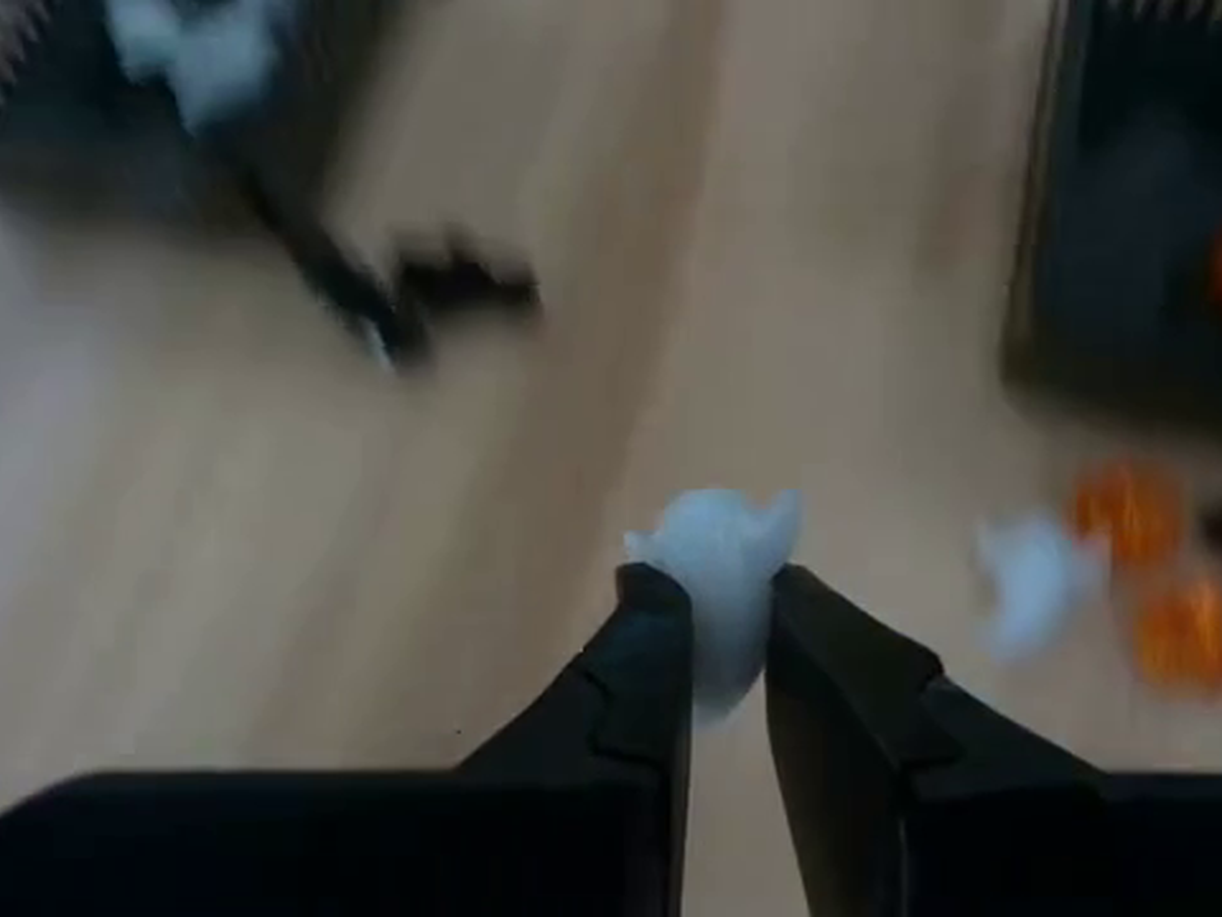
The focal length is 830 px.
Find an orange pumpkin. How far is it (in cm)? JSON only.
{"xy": [1192, 627], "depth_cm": 17.4}
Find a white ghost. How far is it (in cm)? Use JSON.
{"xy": [1047, 569], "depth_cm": 17.5}
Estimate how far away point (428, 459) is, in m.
0.186
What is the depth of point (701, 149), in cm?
21.5
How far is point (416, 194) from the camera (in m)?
0.209
